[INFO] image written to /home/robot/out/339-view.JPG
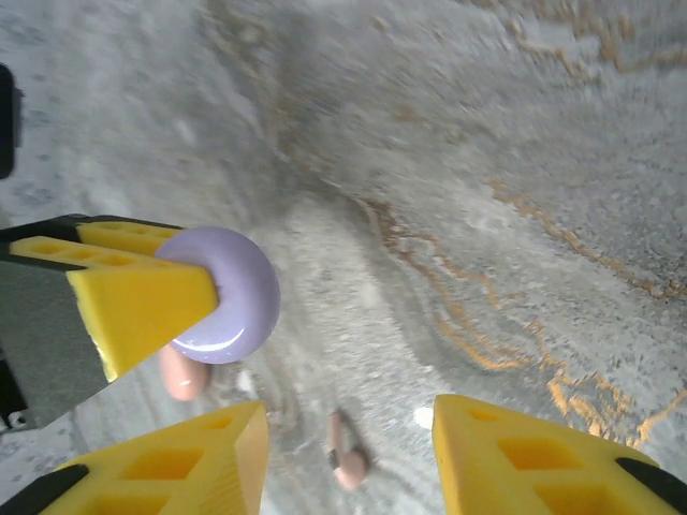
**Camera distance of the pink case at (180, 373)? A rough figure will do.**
291 millimeters

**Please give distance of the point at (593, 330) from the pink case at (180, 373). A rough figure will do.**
260 millimeters

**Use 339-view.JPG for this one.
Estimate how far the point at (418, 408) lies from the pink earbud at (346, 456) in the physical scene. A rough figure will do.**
47 millimeters

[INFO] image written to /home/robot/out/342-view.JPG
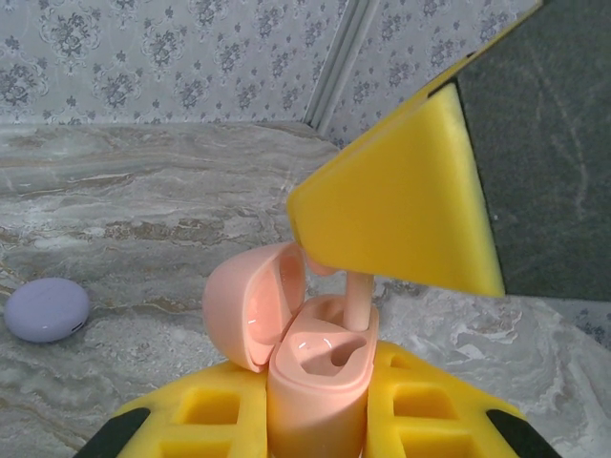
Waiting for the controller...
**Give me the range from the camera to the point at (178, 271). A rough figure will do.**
346 millimeters

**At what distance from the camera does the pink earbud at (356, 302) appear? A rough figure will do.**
86 millimeters

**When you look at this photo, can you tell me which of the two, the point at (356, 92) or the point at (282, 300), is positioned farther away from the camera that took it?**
the point at (356, 92)

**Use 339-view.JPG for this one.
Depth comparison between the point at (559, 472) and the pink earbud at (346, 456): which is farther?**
the pink earbud at (346, 456)

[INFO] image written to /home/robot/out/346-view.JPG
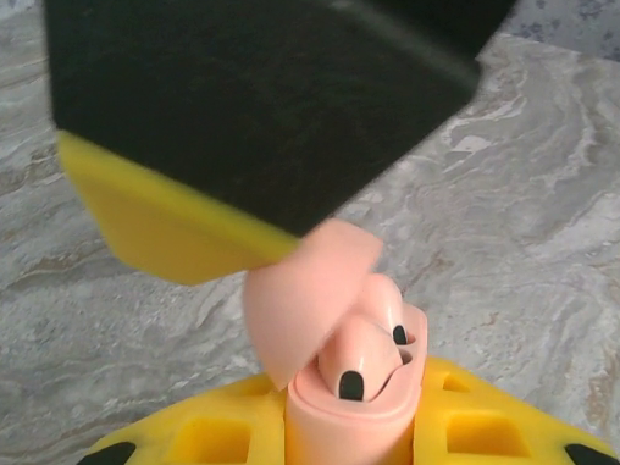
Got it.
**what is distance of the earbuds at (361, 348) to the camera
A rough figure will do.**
73 millimeters

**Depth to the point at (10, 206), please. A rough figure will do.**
337 millimeters

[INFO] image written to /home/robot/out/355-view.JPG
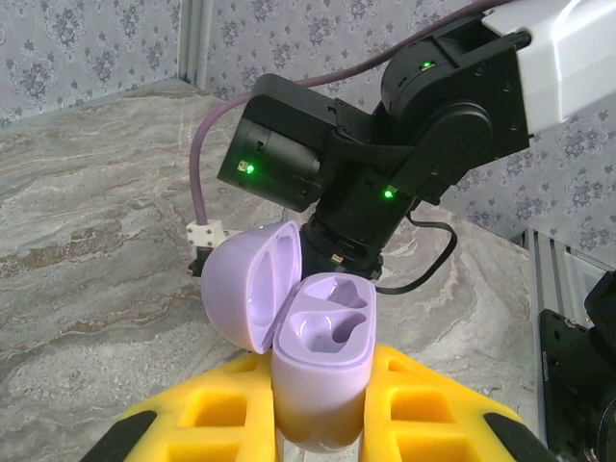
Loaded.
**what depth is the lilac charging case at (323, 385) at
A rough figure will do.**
67 millimeters

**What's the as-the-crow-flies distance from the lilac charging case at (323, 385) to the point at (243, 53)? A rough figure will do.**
781 millimeters

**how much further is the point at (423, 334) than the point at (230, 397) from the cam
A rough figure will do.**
349 millimeters

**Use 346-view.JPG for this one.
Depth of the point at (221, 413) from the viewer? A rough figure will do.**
72 millimeters

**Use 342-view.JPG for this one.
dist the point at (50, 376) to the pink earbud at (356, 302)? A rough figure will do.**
247 millimeters

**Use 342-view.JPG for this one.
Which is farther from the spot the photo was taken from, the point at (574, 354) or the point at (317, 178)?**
the point at (574, 354)

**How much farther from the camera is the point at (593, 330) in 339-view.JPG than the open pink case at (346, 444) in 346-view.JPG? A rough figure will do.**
51 millimeters

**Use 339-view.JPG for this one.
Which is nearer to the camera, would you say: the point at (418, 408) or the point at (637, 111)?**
the point at (637, 111)

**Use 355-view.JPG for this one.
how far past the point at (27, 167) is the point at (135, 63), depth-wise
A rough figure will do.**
227 millimeters

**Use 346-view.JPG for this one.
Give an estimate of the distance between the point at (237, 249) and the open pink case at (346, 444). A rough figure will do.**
31 millimeters

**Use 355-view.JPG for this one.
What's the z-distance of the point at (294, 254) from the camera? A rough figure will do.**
103 millimeters

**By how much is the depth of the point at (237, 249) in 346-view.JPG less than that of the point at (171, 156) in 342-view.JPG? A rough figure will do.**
425 millimeters

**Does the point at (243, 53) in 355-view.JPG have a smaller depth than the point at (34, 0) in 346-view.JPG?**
no

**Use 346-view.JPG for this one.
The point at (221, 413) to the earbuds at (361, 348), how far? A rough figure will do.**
23 millimeters

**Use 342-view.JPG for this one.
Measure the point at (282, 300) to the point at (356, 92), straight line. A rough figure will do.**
766 millimeters

